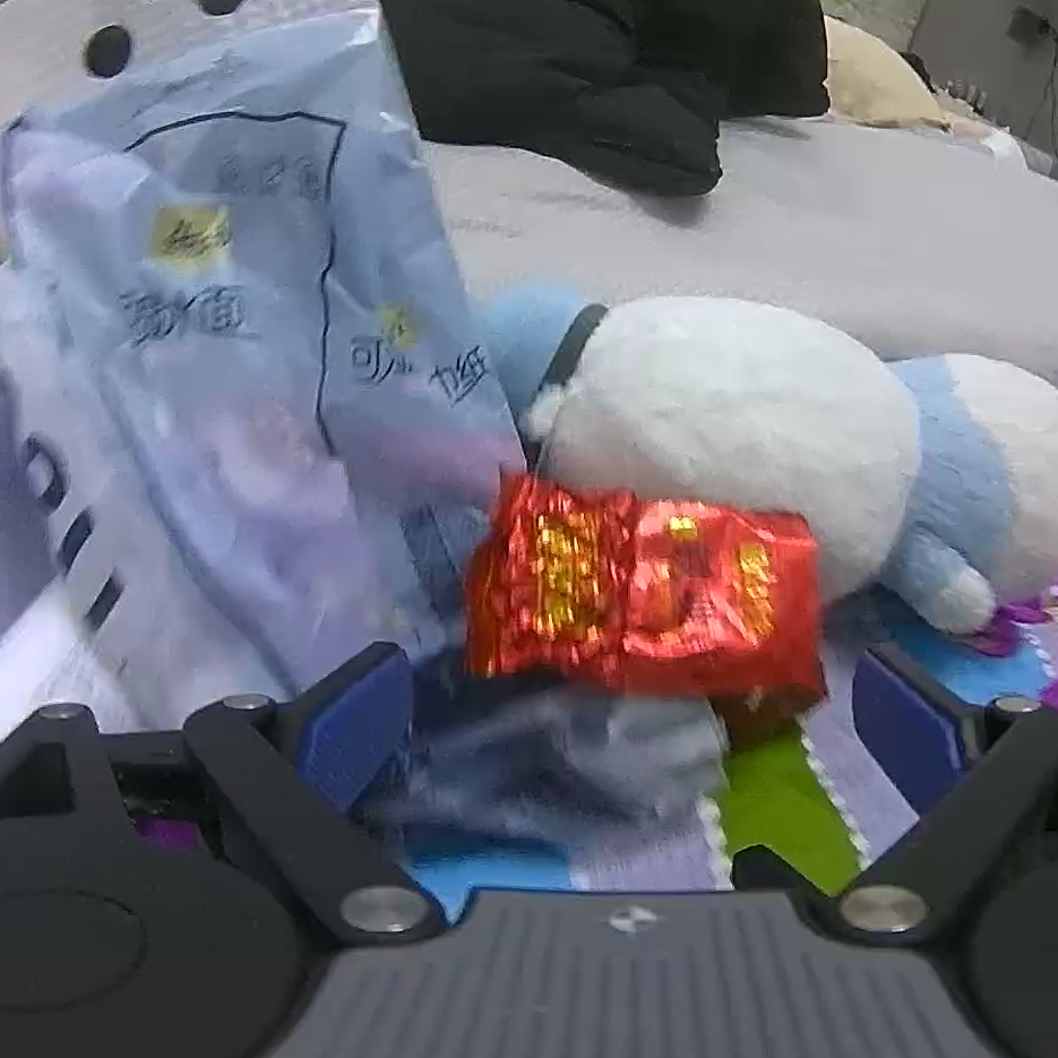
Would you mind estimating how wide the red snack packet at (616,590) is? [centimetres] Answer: 5.5 centimetres
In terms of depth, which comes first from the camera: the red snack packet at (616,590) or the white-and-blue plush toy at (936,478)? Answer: the red snack packet
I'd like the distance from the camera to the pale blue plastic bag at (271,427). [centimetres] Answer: 22.0 centimetres
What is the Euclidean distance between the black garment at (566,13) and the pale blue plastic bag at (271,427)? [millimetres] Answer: 451 millimetres
